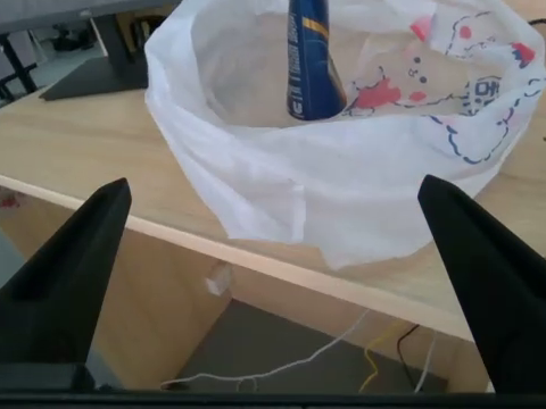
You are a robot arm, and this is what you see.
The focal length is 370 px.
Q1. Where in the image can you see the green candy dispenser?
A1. not in this picture

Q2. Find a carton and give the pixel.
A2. not in the image

